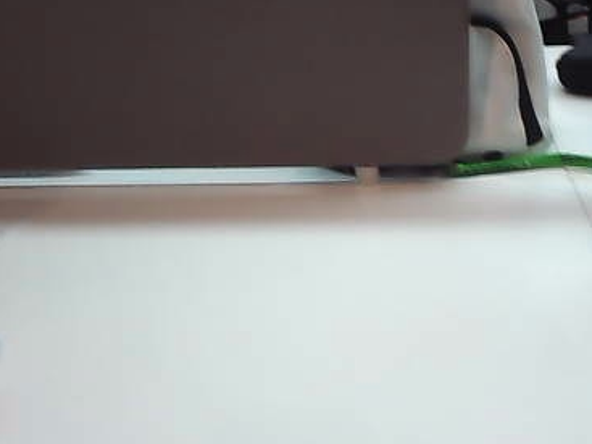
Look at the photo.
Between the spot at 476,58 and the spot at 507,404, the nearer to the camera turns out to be the spot at 507,404.
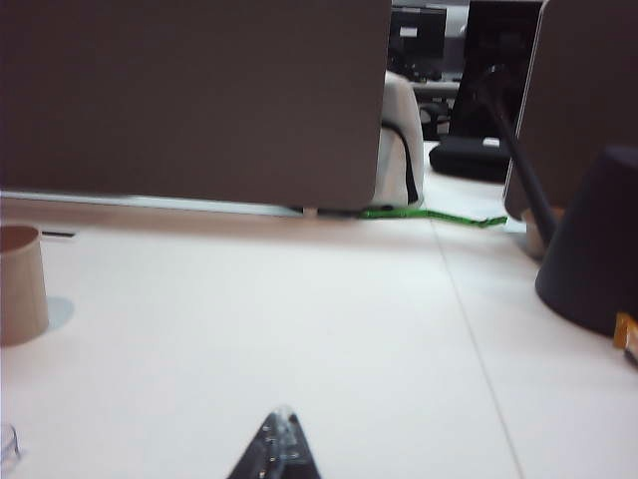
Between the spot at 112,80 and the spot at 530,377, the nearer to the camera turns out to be the spot at 530,377.
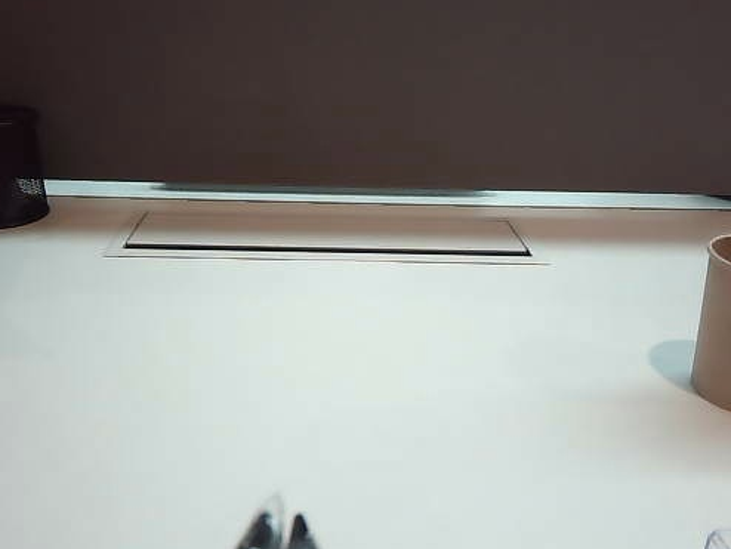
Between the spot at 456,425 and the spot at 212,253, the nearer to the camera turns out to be the spot at 456,425.
